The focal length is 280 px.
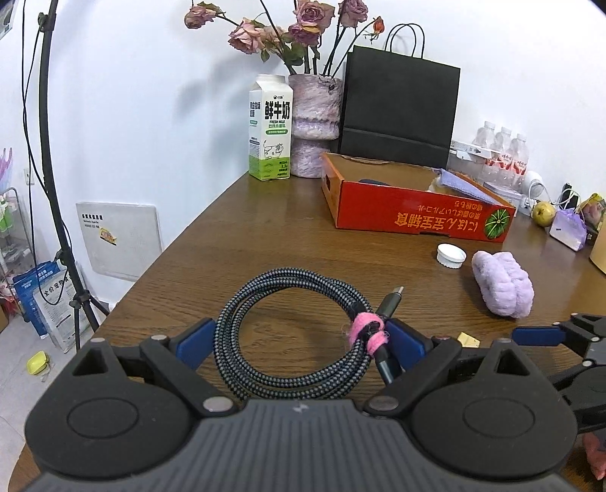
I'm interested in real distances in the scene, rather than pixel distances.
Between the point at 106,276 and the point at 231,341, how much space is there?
3.932 ft

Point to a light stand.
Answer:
(51, 190)

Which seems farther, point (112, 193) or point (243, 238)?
point (112, 193)

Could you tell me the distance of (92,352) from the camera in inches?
2.83

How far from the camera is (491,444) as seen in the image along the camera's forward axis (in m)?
0.04

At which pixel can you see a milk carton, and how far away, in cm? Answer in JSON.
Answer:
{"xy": [270, 129], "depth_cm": 54.3}

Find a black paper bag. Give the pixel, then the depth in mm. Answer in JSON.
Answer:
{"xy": [398, 114], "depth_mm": 545}

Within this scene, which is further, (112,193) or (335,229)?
(112,193)

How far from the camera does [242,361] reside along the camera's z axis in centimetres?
13.3

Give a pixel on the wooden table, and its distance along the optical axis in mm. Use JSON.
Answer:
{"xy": [265, 235], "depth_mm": 370}

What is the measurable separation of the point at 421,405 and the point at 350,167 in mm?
565

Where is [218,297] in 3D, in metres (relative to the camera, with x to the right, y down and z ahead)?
(-0.077, 0.041, 0.254)

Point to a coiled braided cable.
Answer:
[303,278]

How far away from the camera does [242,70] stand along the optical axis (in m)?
0.62

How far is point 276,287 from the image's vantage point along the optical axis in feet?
0.56

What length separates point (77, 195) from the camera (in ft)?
2.77

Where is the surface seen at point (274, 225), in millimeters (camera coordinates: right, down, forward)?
(-38, -39, 397)

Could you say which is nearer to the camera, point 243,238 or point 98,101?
point 243,238

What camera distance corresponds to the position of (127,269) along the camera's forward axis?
0.97 metres

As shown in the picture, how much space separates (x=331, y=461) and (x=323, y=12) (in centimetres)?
58.4

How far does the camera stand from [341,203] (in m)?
0.38

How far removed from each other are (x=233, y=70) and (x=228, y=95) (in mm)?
74
